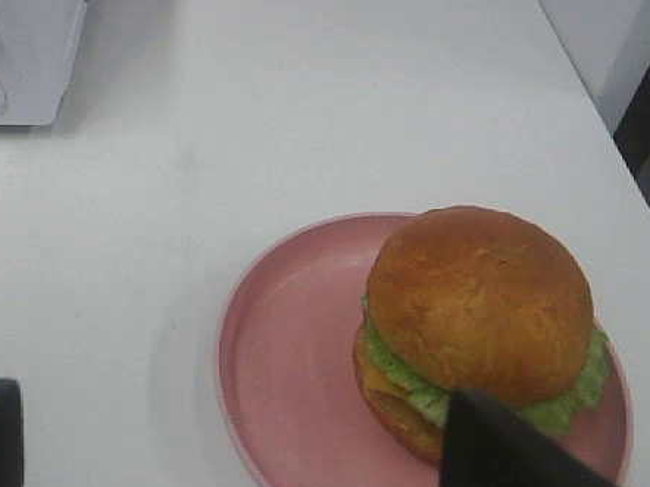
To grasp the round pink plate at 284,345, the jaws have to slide right.
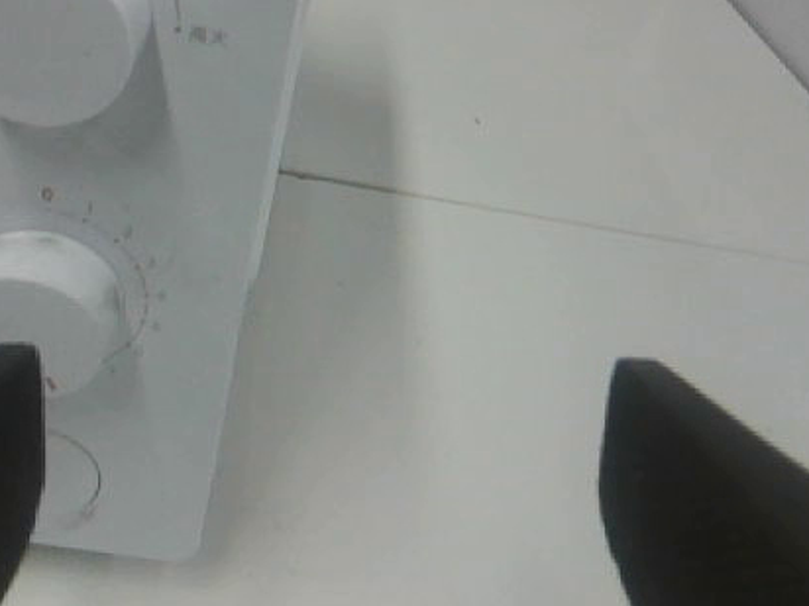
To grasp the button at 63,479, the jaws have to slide left.
